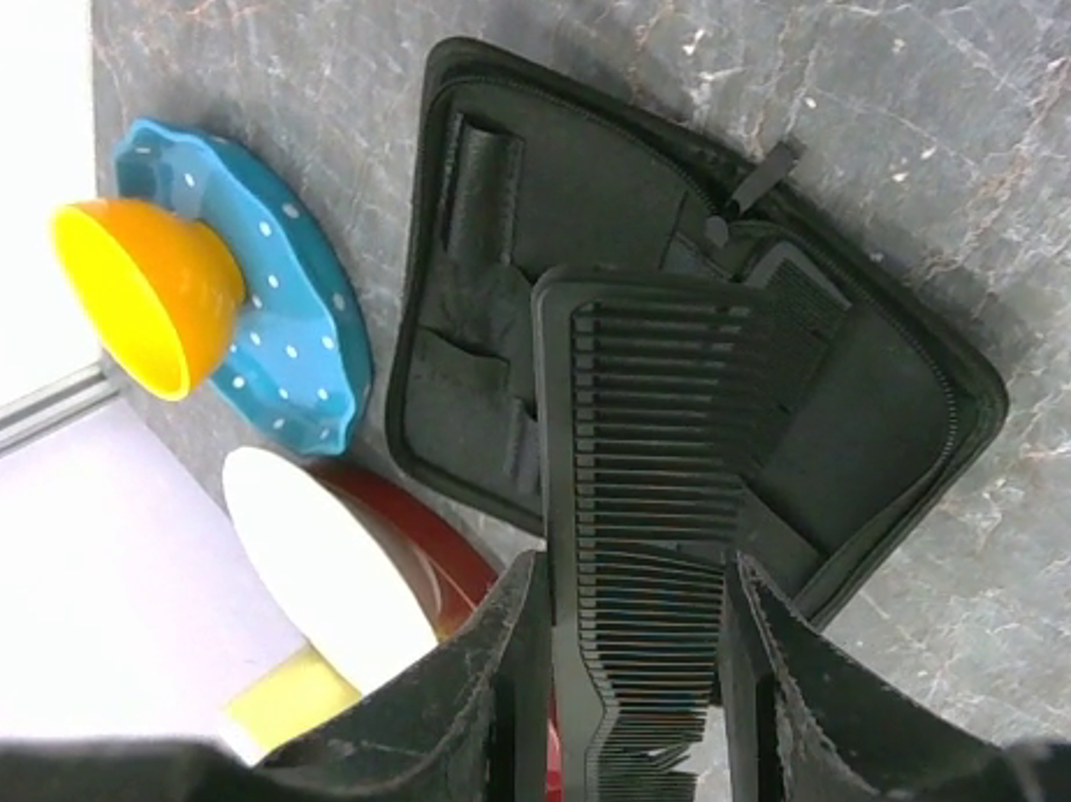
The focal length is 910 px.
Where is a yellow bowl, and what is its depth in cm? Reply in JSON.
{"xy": [156, 279], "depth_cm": 43.9}
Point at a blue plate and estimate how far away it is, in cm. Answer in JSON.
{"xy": [295, 372], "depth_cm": 52.4}
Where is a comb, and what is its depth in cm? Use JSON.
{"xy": [654, 365], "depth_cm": 12.3}
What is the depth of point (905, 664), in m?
0.355
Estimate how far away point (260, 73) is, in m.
0.409
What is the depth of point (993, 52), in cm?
22.0
